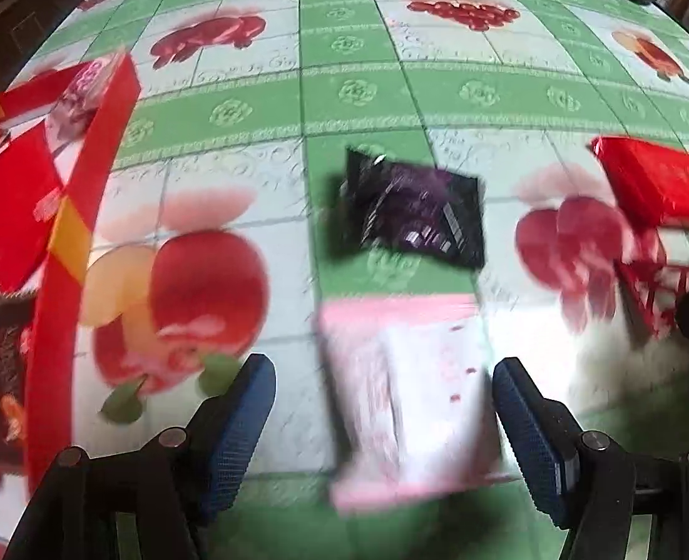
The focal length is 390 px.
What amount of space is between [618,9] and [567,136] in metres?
0.332

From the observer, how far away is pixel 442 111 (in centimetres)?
18.1

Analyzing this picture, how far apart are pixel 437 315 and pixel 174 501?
0.103 m

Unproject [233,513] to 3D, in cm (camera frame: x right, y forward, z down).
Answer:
(-3.8, 10.7, 7.7)

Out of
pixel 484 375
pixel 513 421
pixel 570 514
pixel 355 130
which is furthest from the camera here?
pixel 355 130

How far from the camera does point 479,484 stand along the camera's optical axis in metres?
0.108

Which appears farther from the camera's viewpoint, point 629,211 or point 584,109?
point 584,109

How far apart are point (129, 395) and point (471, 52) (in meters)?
0.263

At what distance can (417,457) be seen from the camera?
0.112 metres

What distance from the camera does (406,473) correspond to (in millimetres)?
110

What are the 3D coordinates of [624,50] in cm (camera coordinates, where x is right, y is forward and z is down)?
(24.6, 23.0, -20.7)

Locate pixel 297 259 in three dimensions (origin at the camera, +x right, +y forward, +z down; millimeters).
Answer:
(-18, 146, -8)

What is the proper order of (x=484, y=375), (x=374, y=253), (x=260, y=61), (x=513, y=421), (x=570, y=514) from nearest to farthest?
(x=570, y=514), (x=513, y=421), (x=484, y=375), (x=374, y=253), (x=260, y=61)

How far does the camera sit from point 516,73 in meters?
0.199

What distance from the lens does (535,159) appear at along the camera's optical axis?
0.167 m

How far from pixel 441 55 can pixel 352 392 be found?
7.99 inches

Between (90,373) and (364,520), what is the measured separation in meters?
0.116

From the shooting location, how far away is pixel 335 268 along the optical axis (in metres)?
0.144

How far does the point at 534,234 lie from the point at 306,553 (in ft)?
0.492

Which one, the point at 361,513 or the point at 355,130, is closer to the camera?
the point at 361,513

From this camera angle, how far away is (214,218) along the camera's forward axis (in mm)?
156

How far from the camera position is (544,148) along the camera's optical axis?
0.170 metres

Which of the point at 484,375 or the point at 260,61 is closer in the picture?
the point at 484,375
